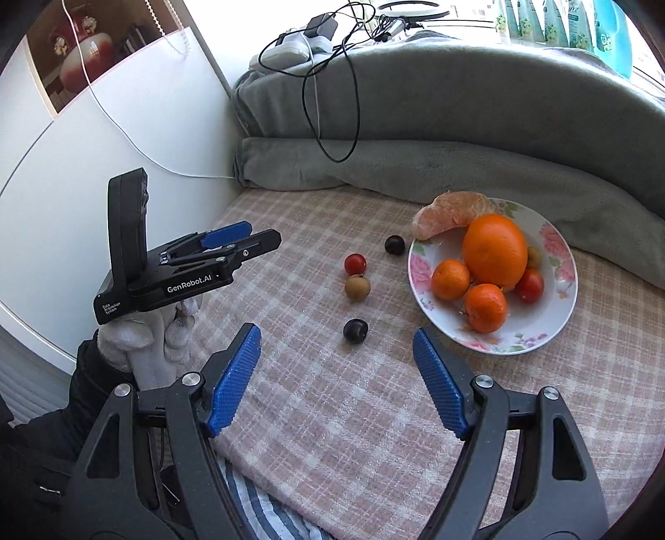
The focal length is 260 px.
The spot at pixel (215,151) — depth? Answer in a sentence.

In camera coordinates, the spot at pixel (215,151) has a depth of 45.7 cm.

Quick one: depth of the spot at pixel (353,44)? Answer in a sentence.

The scene depth at the spot at pixel (353,44) is 27.9 cm.

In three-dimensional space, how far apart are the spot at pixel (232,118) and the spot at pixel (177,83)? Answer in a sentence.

The Euclidean distance from the spot at pixel (232,118) to the spot at pixel (177,83) measures 15.4 cm.

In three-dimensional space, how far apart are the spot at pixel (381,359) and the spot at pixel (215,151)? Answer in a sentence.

The spot at pixel (381,359) and the spot at pixel (215,151) are 49.0 cm apart.

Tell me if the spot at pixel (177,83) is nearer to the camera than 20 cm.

no

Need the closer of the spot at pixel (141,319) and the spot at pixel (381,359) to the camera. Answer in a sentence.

Of the spot at pixel (141,319) and the spot at pixel (381,359), nearest the camera position is the spot at pixel (141,319).

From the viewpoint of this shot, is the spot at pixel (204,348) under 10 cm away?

no

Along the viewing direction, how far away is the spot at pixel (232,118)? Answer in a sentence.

Along the camera's viewing axis, the spot at pixel (232,118) is 45.7 cm out.

